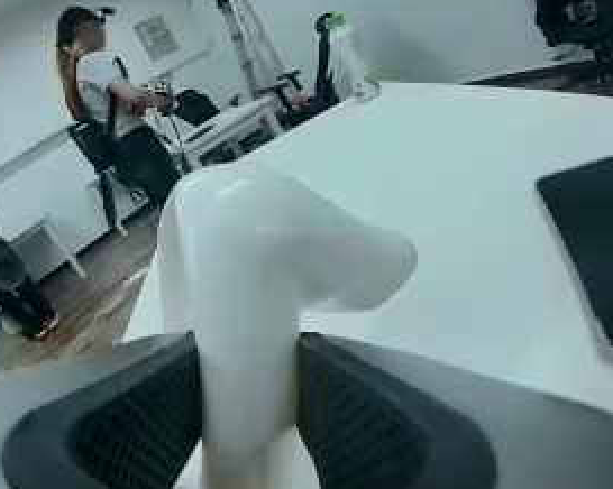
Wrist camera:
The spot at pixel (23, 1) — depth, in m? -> about 2.397 m
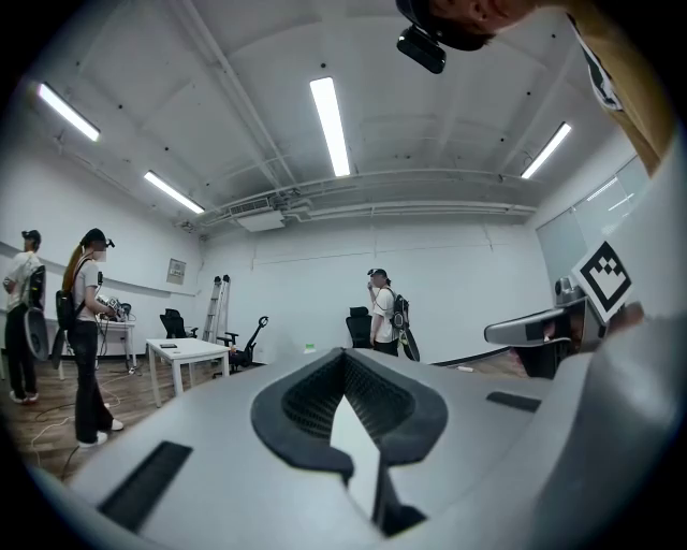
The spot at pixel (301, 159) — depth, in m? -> about 2.414 m
